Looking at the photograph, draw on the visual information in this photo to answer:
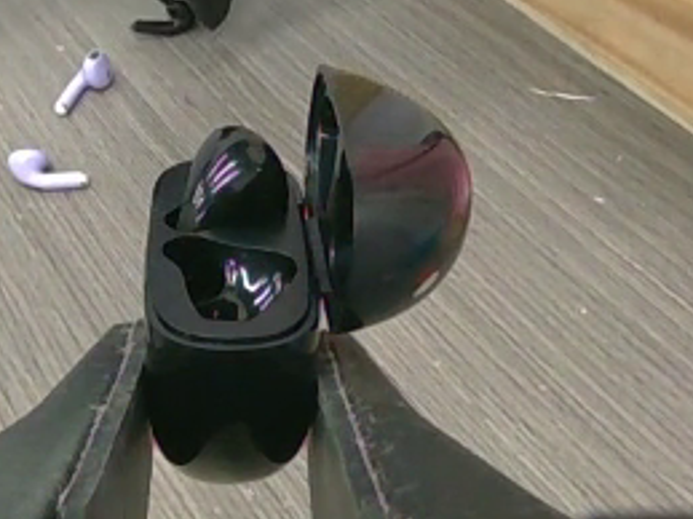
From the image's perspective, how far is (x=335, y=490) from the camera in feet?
0.330

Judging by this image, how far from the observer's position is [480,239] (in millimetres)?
375

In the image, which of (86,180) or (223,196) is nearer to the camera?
(223,196)

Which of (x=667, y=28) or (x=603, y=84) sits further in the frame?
(x=603, y=84)

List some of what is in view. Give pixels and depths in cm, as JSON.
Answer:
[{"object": "black charging case", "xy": [228, 349], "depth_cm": 11.4}]

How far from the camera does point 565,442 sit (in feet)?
1.040

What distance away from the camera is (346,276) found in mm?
117

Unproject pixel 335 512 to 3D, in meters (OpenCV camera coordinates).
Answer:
(-0.001, 0.024, 0.101)

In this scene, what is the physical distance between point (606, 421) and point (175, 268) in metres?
0.225

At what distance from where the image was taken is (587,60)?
1.454ft

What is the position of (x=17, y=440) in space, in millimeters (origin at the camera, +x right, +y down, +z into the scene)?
(-32, 17, 99)

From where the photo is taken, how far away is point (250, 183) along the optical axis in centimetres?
13.2

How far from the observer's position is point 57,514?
3.24 inches

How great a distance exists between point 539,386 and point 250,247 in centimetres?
21.9

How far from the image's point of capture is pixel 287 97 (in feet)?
1.421

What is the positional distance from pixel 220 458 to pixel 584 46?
1.163 feet

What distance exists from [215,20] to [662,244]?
210mm

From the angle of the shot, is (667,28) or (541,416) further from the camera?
(667,28)
